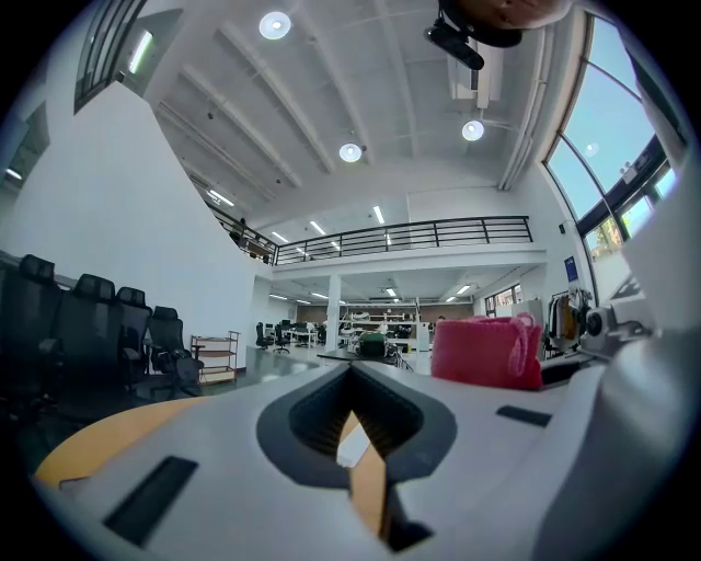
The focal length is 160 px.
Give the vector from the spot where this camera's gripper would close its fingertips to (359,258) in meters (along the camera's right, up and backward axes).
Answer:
(0.240, 0.596, -3.879)

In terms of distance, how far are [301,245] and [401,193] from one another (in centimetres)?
357.2

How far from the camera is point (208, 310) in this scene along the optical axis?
2.044 m

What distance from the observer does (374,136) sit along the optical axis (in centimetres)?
384.1

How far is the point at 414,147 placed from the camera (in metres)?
3.974

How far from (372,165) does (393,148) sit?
913 millimetres

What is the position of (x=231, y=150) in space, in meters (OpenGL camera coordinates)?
(-3.709, 4.094, -3.768)

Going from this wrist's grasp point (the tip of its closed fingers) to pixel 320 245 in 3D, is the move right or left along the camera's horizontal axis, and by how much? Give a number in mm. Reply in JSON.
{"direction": "left", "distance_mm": 920}

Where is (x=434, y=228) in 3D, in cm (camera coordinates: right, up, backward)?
(210.3, 129.2, -376.8)

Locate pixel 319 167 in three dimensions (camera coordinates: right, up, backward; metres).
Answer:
(-1.066, 4.001, -5.149)

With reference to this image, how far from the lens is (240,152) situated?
3.948m

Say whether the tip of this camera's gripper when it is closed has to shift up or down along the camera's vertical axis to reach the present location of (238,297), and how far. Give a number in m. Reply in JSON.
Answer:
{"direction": "down", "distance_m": 0.252}

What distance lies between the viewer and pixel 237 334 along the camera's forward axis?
2335 mm

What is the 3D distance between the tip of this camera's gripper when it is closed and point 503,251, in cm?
436.3

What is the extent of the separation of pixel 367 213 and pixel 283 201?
3.484m

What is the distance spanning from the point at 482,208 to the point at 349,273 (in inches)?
160.43

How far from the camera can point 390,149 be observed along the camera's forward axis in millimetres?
4253

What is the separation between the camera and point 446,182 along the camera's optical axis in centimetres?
406.4

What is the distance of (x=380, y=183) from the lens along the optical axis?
4782 millimetres

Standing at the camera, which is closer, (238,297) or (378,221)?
(238,297)

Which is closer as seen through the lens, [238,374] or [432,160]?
[238,374]

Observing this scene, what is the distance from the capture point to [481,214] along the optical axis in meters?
3.616

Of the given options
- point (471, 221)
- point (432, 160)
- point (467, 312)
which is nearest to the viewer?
point (471, 221)

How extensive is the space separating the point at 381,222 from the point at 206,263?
20.472 feet

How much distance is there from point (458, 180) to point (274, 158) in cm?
571.4

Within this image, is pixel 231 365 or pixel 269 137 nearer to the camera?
pixel 231 365

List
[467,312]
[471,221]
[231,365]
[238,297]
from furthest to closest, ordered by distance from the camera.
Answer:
[467,312], [471,221], [238,297], [231,365]
